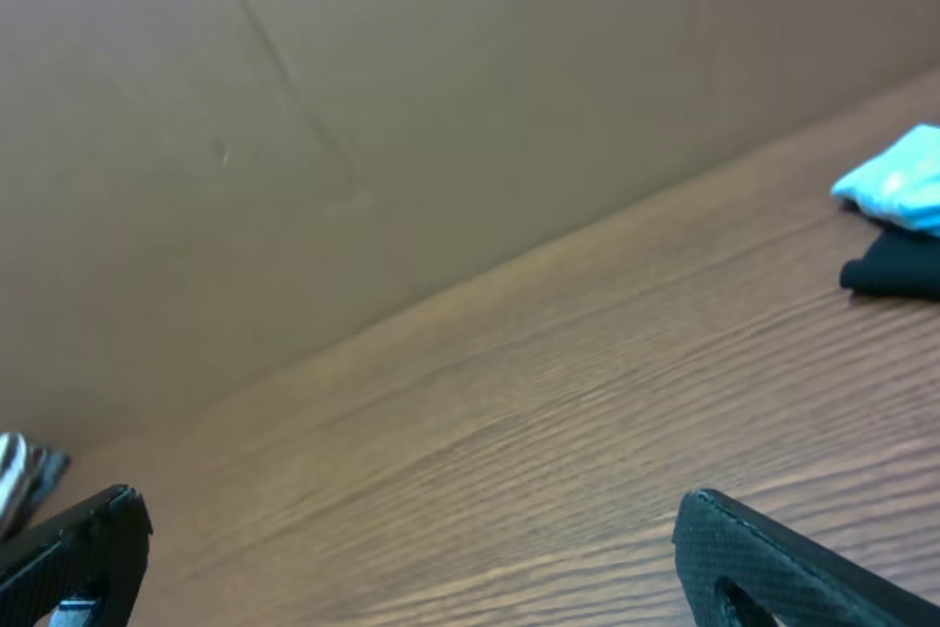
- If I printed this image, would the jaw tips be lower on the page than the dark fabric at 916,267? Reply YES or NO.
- YES.
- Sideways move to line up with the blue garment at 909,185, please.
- Right by 31.2 centimetres.
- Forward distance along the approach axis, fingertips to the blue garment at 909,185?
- Approximately 28.4 centimetres.
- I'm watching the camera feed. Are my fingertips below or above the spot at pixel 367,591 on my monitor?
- Above.
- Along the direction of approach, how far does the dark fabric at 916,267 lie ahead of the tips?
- Approximately 22.7 centimetres.
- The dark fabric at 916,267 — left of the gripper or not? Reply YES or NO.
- NO.
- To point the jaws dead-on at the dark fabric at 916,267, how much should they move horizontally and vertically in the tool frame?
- Right by 28.3 centimetres, then down by 3.7 centimetres.
